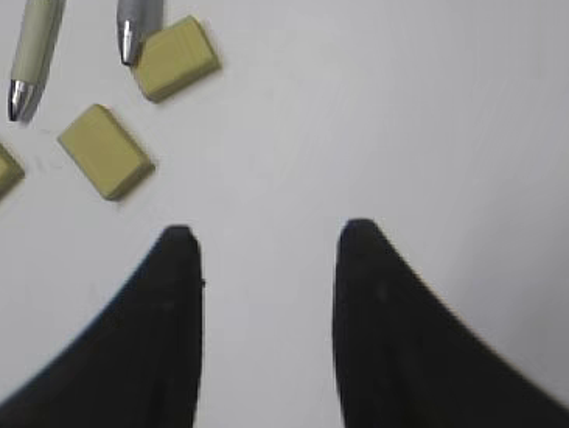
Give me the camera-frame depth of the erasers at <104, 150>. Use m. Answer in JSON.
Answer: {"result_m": 0.278}
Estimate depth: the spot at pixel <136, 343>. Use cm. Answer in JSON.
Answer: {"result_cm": 8.6}
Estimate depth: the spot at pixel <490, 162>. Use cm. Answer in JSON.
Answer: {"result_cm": 26.2}
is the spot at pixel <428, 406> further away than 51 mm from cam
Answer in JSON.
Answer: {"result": true}
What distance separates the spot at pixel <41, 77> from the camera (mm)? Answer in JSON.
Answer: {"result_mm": 295}
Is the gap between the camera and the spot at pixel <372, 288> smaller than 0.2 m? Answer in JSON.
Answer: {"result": true}
